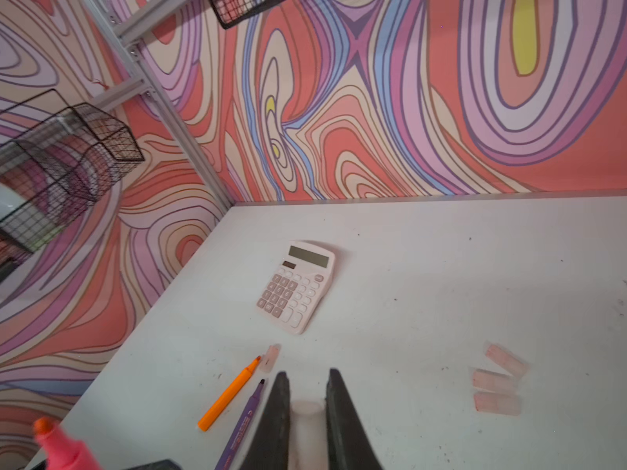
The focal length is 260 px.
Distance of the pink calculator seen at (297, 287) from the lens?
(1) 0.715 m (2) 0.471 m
(2) 0.471 m
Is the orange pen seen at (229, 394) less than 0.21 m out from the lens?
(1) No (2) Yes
(1) No
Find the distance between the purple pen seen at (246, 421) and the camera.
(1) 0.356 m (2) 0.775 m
(1) 0.356 m
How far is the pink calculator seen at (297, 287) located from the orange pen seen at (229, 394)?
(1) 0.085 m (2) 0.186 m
(2) 0.186 m
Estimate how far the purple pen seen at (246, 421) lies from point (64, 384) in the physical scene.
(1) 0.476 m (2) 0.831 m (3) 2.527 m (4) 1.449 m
(1) 0.476 m
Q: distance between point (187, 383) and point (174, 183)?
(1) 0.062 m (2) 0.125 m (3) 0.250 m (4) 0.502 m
(4) 0.502 m
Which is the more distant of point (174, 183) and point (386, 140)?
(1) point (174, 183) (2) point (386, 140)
(1) point (174, 183)
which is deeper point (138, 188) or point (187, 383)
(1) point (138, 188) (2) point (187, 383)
(1) point (138, 188)
